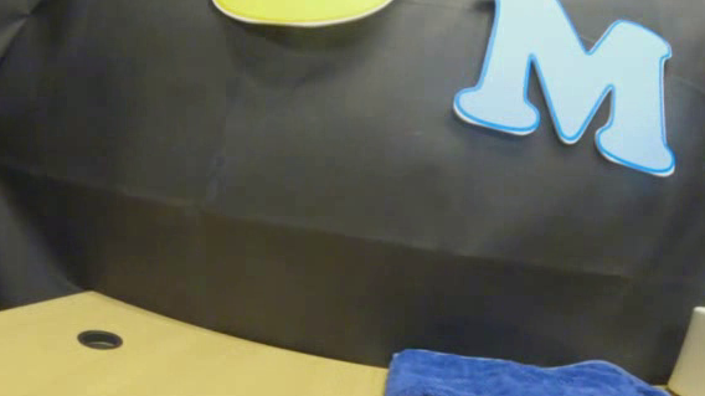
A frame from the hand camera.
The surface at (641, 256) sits 486 mm from the camera.
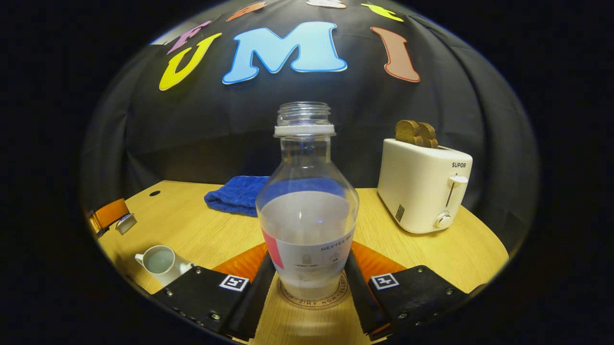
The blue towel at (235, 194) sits 298 mm from the camera.
